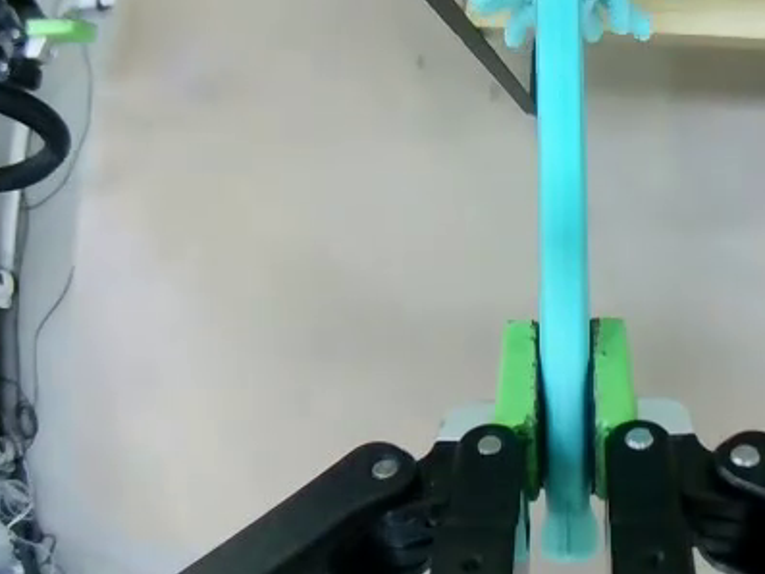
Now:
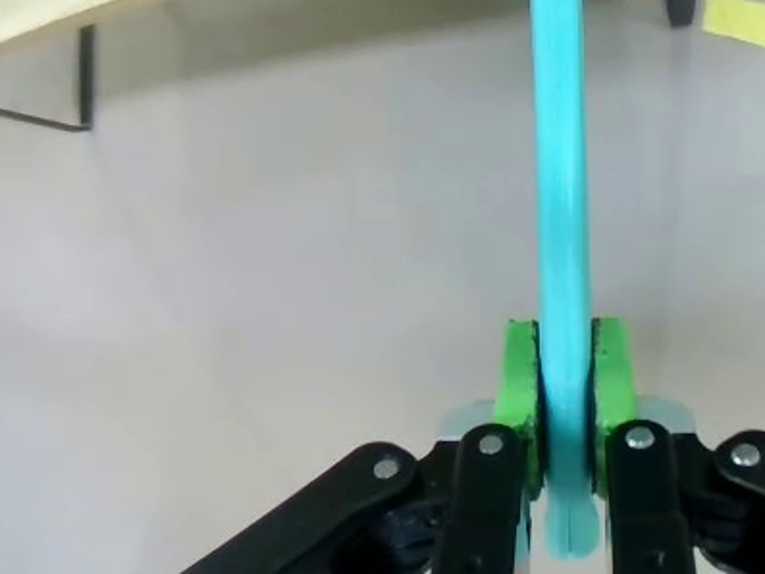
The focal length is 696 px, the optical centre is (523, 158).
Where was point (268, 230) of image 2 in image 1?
[747, 253]
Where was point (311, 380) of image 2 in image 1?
[758, 394]
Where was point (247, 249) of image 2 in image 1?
[720, 267]
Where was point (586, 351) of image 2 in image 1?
on the gripper
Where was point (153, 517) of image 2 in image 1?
hidden
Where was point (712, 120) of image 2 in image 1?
out of view
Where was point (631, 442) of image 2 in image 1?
on the gripper
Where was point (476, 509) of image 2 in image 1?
on the gripper
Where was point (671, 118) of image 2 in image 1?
out of view
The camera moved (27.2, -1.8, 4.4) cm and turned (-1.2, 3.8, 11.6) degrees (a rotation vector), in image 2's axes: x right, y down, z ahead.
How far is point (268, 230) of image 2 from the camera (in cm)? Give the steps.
Same point in image 1: (747, 253)
Lens distortion: too large to triangulate
Estimated depth ~ 39.0 cm
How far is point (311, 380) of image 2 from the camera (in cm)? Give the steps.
Same point in image 1: (758, 394)
Lens distortion: too large to triangulate
Estimated depth ~ 37.8 cm
